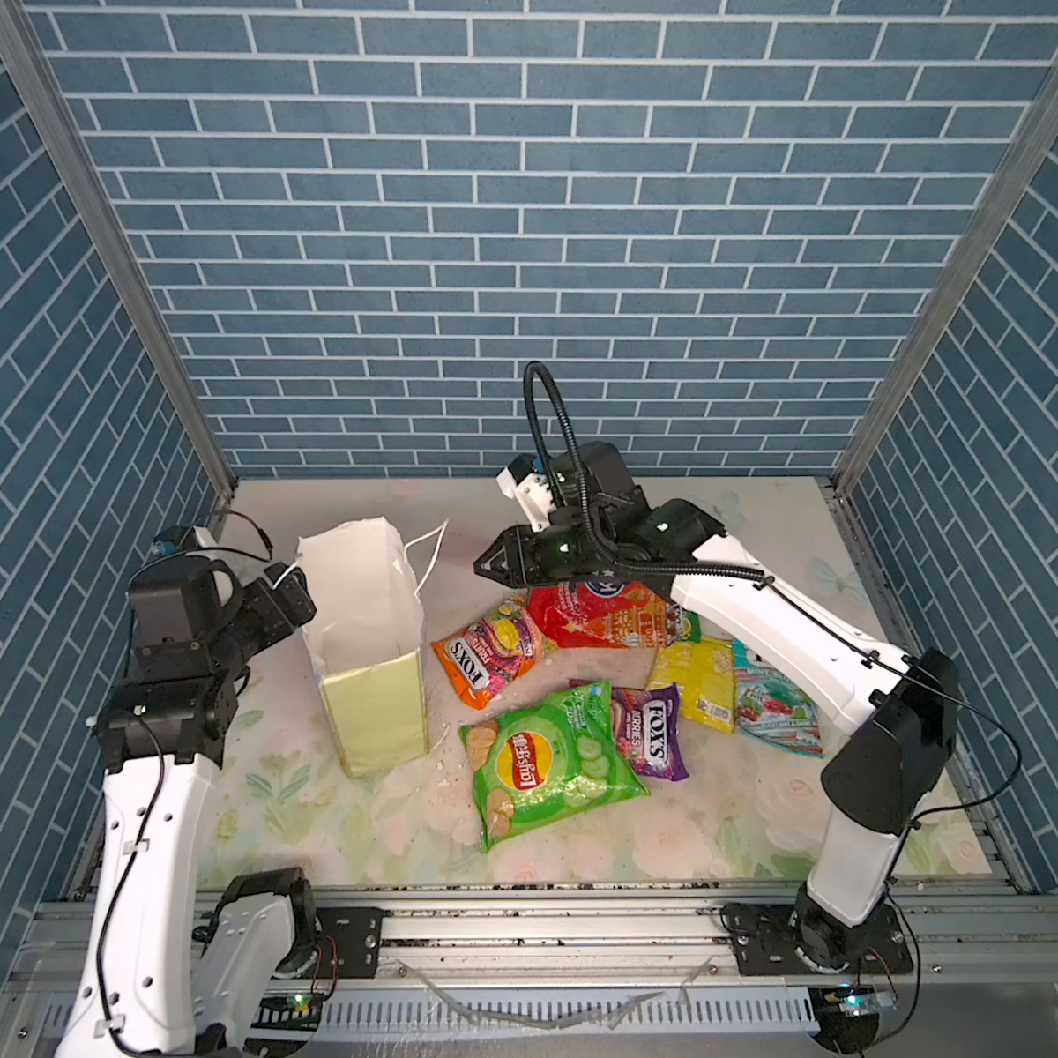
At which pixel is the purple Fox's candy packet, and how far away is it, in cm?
(645, 719), 88.4 cm
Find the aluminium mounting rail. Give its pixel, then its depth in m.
(504, 947), 0.766 m
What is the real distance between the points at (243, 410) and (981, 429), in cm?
116.3
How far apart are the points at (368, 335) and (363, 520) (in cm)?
36.8
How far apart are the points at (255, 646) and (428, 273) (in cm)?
60.6
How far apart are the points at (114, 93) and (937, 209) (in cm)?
106.9
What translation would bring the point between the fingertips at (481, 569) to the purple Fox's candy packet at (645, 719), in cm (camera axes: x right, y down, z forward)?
21.8, 21.0, 10.7
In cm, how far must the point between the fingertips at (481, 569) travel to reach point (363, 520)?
17.1
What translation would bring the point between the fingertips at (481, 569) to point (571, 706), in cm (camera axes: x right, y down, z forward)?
11.6, 18.7, 8.7
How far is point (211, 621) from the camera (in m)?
0.545
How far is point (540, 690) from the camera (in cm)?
96.3
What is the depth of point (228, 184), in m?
0.857
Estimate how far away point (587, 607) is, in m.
0.975
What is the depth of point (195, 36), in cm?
73.5
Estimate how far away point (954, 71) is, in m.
0.766
